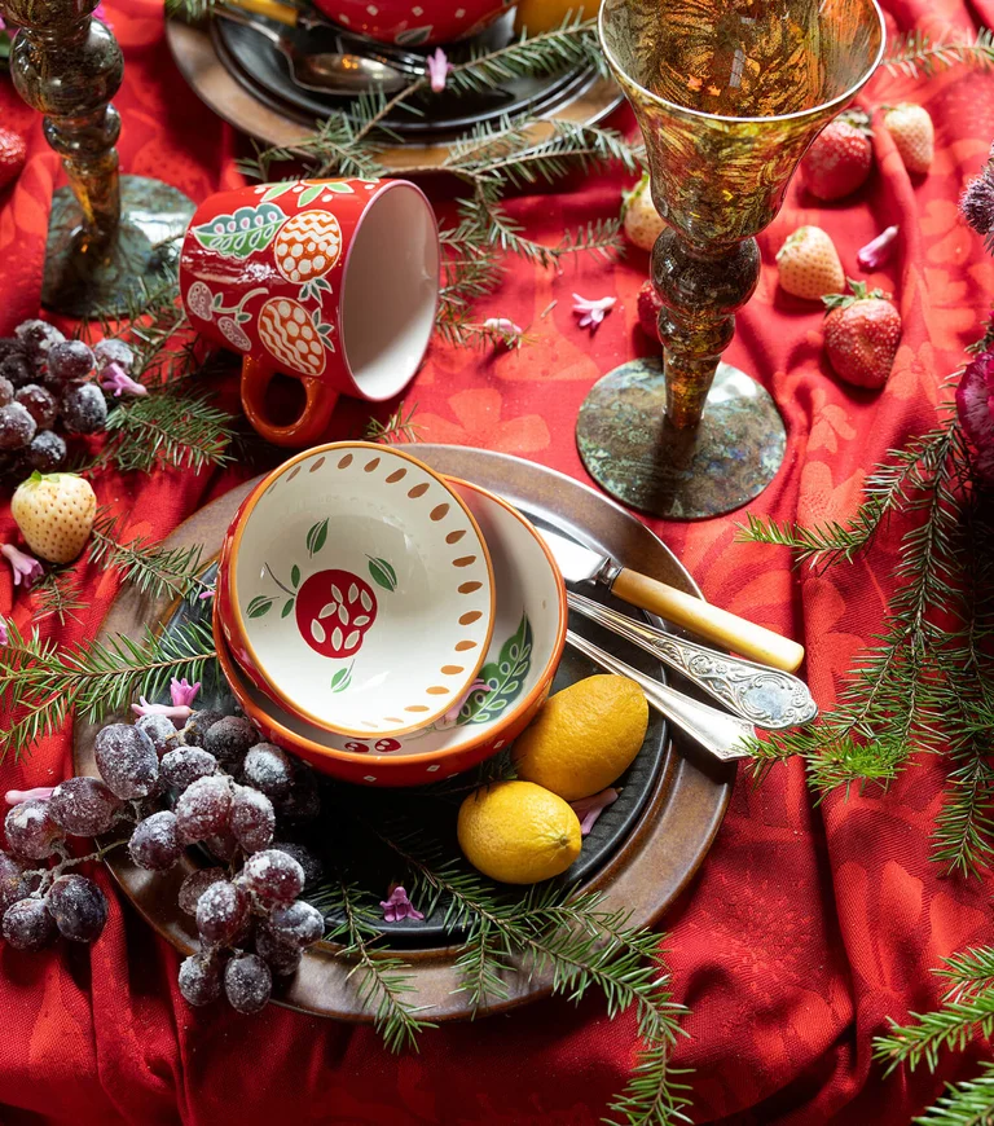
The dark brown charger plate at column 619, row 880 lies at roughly 79 centimetres from the camera.
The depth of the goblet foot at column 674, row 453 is 95 centimetres.
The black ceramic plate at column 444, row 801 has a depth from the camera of 81 centimetres.
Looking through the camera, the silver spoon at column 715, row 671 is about 83 centimetres away.
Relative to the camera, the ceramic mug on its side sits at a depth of 89 centimetres.
